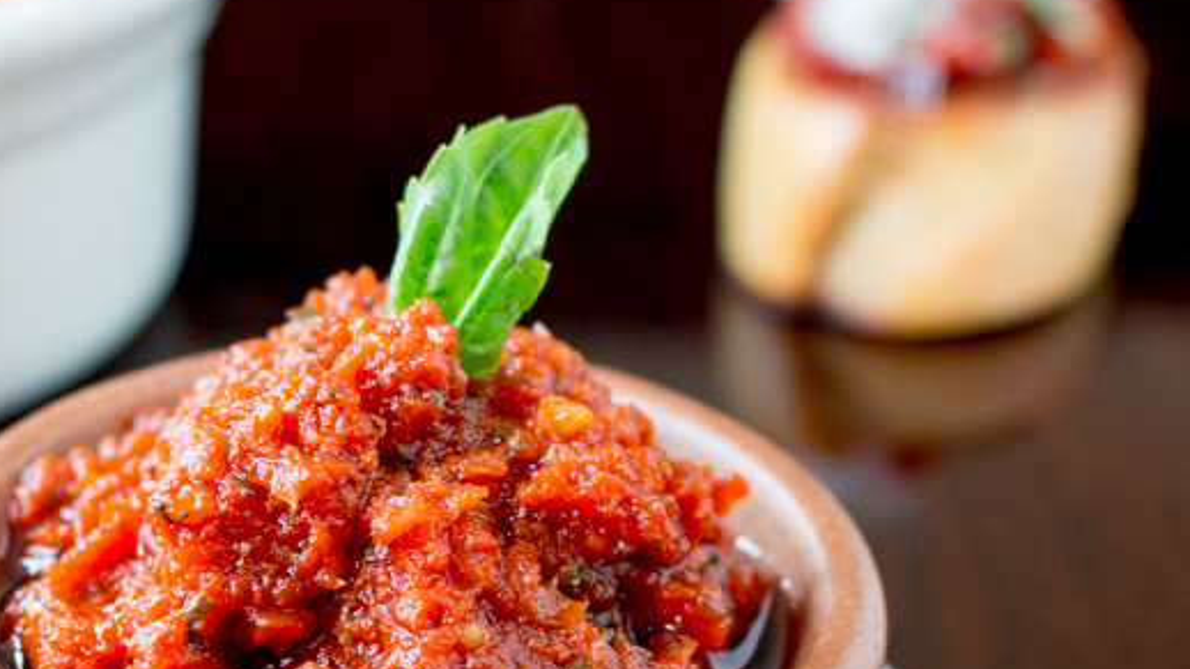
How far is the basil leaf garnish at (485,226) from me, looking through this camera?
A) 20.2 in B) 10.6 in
B
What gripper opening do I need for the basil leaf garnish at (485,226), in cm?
1.5 cm
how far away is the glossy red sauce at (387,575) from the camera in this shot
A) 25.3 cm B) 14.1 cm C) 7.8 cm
A
